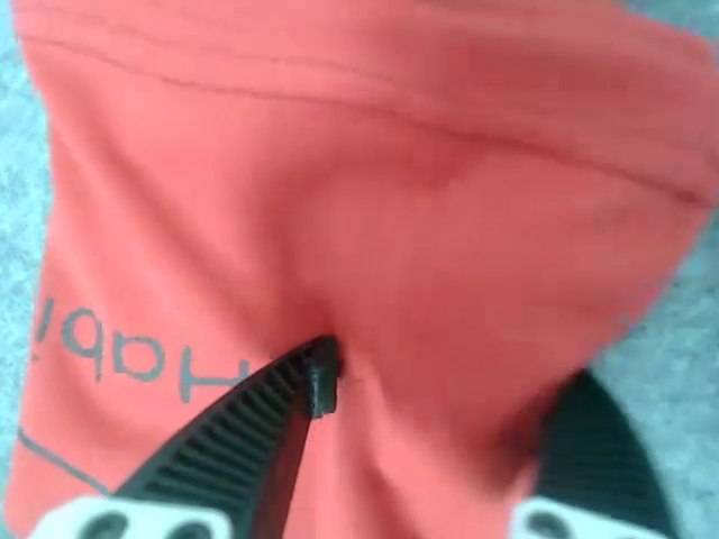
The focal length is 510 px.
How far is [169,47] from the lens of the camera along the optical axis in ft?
0.38

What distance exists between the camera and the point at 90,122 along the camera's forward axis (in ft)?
0.40

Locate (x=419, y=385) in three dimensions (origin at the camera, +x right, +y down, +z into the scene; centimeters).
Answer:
(1.0, 2.6, 11.3)

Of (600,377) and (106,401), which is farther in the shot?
(106,401)

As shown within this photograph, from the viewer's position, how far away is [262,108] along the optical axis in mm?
116

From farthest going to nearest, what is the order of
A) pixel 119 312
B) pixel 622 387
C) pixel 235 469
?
1. pixel 119 312
2. pixel 622 387
3. pixel 235 469

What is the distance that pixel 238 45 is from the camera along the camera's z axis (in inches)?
4.50

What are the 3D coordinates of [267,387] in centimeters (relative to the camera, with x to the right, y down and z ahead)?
(-2.2, 2.5, 10.7)

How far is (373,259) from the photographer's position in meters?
0.11

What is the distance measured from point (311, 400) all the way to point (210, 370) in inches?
1.18

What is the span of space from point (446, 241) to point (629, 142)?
4.0 centimetres

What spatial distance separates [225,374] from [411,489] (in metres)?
0.05

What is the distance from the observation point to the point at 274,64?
4.46 inches

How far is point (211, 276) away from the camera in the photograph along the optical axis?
0.407ft

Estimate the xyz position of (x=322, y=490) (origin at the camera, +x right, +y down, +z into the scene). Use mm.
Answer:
(-12, 54, 124)

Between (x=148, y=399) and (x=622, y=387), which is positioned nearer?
(x=622, y=387)

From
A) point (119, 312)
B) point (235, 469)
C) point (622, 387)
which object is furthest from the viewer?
point (119, 312)

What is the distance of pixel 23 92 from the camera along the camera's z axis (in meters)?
0.13

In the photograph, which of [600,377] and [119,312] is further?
[119,312]

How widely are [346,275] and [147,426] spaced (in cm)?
7.1

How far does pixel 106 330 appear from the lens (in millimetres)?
133

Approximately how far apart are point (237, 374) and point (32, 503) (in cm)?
8.3
